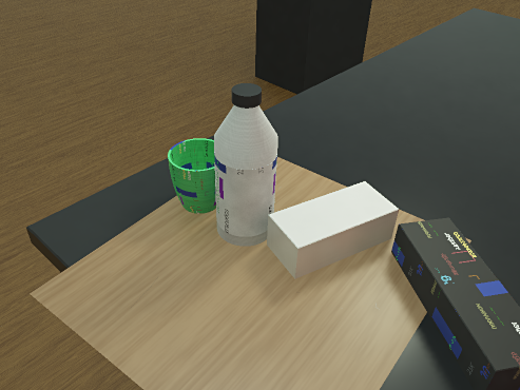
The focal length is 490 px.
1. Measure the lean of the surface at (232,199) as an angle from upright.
about 0 degrees
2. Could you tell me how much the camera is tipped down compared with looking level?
about 38 degrees
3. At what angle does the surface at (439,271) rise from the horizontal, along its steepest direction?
about 1 degree
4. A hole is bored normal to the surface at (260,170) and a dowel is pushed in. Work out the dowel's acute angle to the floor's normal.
about 90 degrees
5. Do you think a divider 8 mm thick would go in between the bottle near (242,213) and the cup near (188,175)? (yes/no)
no
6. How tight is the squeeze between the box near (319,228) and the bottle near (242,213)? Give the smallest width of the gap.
about 7 mm
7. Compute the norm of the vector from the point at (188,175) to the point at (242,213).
about 81 mm
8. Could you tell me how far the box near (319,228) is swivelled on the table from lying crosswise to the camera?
about 30 degrees
